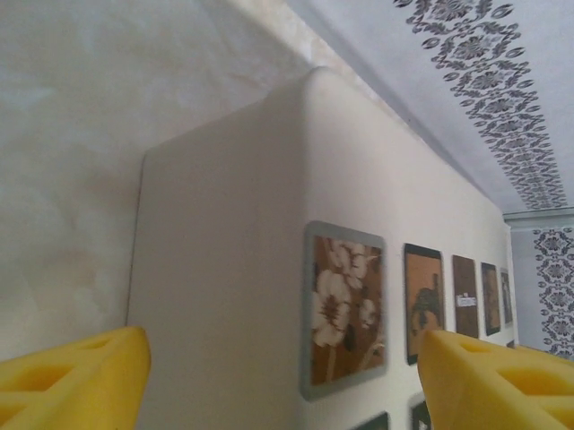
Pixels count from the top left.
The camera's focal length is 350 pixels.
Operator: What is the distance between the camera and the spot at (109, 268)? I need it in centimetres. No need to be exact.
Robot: 13 centimetres
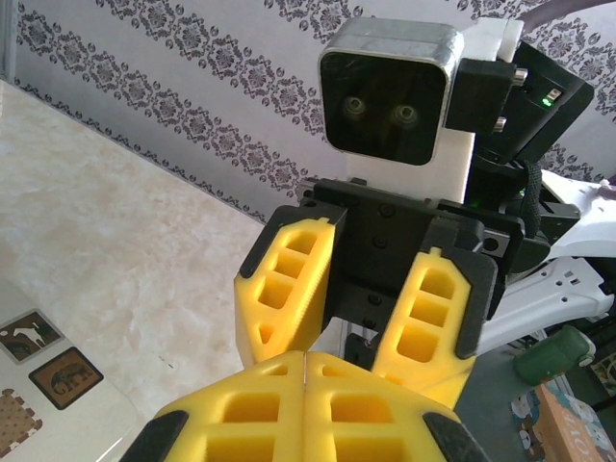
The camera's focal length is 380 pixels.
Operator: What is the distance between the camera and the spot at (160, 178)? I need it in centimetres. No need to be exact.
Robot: 65 centimetres
